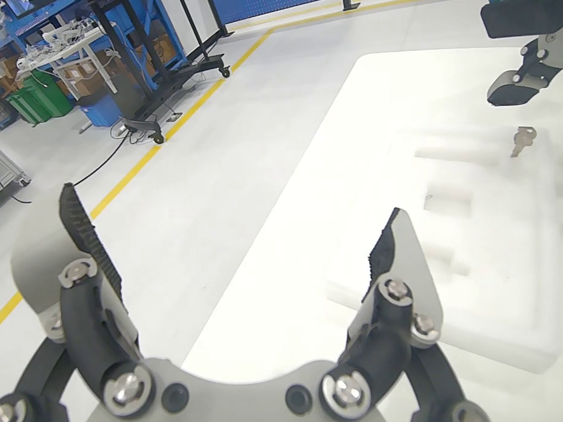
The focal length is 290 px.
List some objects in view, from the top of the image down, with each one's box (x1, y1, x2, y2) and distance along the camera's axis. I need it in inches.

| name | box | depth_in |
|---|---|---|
| cardboard box | [136, 33, 177, 76] | 117.0 |
| cardboard box | [61, 61, 105, 96] | 110.6 |
| green plastic bin | [22, 70, 73, 117] | 138.9 |
| green plastic bin | [6, 88, 52, 124] | 147.2 |
| blue plastic bin | [81, 94, 121, 127] | 108.3 |
| silver key | [511, 127, 537, 157] | 13.2 |
| white foam tray | [325, 127, 562, 373] | 12.1 |

